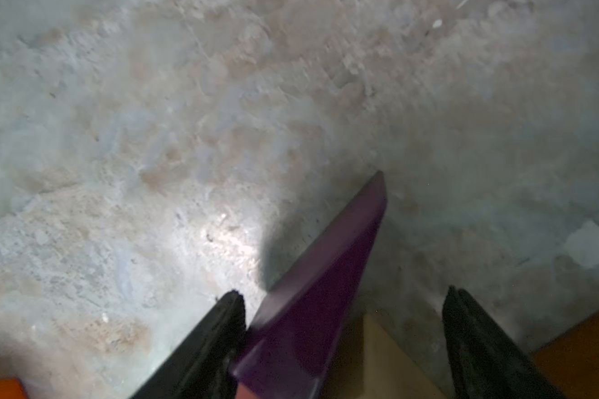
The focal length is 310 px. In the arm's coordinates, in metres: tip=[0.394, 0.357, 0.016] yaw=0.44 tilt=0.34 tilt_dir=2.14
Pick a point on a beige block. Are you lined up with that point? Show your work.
Beige block: at (390, 372)
Going straight down, the gripper lands at: (340, 331)
Error right in the picture ≈ 0.014 m
Error up in the picture ≈ -0.006 m
Picture right, in the arm's axes = (cos(yaw), sin(yaw)) = (cos(0.44), sin(0.44)) = (0.905, 0.426)
Picture up, in the arm's axes = (-sin(yaw), cos(yaw)) = (-0.426, 0.905)
Move = error right × picture right + error up × picture up = 0.014 × (0.905, 0.426) + (-0.006) × (-0.426, 0.905) = (0.015, 0.001) m
Goal = tip + move = (0.394, 0.357) + (0.015, 0.001) = (0.409, 0.358) m
Distance to move = √(0.015² + 0.001²) = 0.015 m
Lined up (within 0.02 m)? 0.015 < 0.02, so yes
